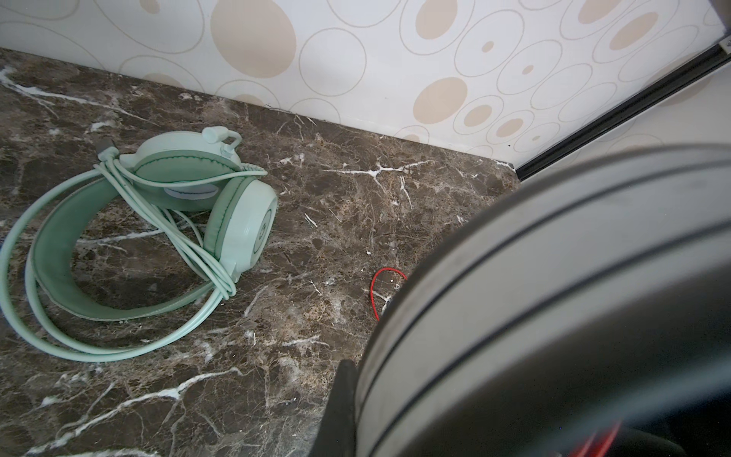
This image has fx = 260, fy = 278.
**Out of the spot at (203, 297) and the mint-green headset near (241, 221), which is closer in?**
The closer one is the mint-green headset near (241, 221).

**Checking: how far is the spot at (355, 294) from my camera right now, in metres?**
The depth is 0.379 m.

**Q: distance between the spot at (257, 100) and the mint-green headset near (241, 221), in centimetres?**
25.9 cm

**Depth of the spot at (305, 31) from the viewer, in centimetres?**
The depth is 34.3 cm.

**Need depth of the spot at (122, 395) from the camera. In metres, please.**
I'd say 0.238 m.

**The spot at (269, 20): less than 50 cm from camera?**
yes

